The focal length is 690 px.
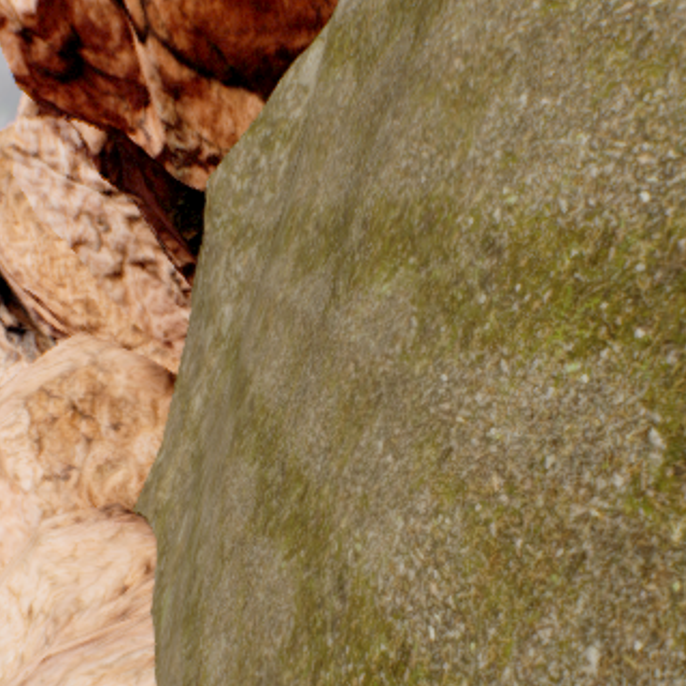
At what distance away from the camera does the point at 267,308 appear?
12936 mm

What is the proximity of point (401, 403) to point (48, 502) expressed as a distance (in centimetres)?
2735

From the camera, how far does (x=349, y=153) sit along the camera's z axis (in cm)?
1073

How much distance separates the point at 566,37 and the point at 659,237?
2443 mm

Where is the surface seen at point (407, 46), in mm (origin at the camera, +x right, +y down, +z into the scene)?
(796, -3619, 9239)

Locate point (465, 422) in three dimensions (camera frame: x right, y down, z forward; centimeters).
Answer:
(89, 61, 502)

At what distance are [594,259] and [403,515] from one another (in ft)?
7.49

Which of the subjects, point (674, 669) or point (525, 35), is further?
point (525, 35)

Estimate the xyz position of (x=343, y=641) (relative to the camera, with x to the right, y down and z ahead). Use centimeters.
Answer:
(0, 245, 533)

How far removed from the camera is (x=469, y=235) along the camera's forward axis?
604 cm

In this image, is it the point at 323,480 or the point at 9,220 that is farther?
the point at 9,220

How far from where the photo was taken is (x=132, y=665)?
1410 centimetres

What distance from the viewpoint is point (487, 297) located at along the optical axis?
5455mm

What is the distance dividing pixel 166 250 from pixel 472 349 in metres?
40.6

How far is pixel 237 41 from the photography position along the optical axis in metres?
22.8

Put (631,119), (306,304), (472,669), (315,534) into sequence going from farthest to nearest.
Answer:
1. (306,304)
2. (315,534)
3. (631,119)
4. (472,669)

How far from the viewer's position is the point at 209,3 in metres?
22.1

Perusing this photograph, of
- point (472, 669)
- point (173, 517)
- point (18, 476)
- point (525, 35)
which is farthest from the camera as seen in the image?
point (18, 476)

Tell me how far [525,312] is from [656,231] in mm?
1039

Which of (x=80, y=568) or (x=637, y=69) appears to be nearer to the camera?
(x=637, y=69)

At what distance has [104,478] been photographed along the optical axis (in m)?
29.4

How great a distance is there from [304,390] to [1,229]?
67880mm

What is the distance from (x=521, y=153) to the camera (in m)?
5.81
